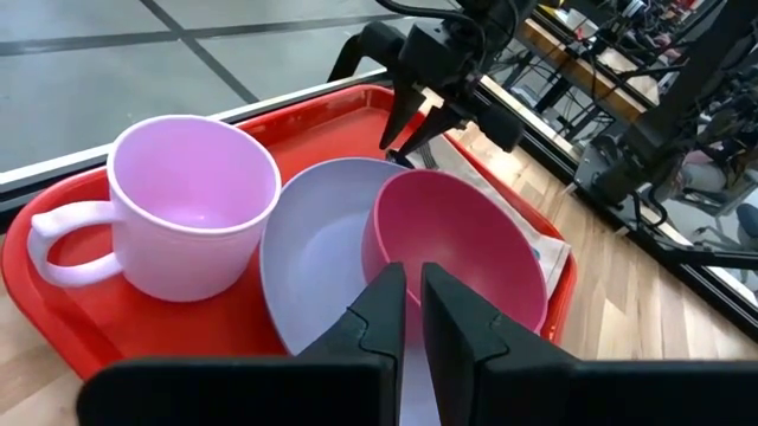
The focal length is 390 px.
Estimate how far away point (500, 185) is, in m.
0.51
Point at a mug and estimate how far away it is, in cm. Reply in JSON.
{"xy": [193, 173], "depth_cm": 25.4}
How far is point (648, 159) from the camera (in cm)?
56.8
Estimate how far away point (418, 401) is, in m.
0.27
